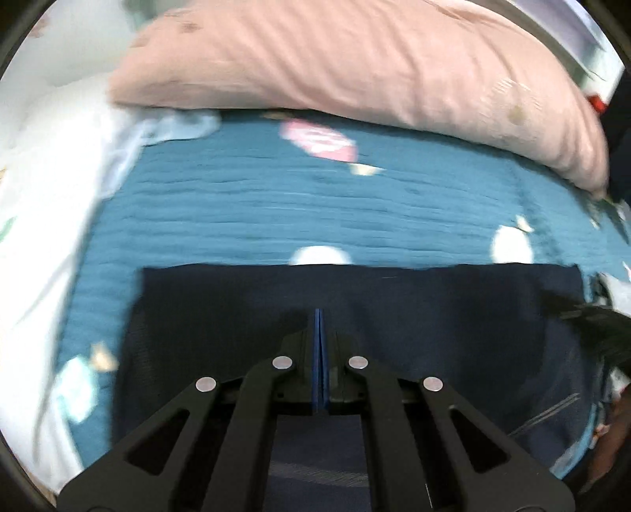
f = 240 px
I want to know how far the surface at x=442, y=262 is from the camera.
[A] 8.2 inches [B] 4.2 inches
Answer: [A]
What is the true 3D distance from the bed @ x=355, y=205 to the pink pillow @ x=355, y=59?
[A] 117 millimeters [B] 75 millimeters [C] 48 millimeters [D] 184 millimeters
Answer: [D]
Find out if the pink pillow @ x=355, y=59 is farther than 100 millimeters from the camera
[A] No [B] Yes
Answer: [B]
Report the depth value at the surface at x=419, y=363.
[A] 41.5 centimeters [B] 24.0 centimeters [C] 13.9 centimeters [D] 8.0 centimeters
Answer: [C]
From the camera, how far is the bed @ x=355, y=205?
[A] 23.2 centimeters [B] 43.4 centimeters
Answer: [A]
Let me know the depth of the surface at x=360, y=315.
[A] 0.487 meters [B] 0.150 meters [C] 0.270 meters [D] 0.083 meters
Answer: [B]
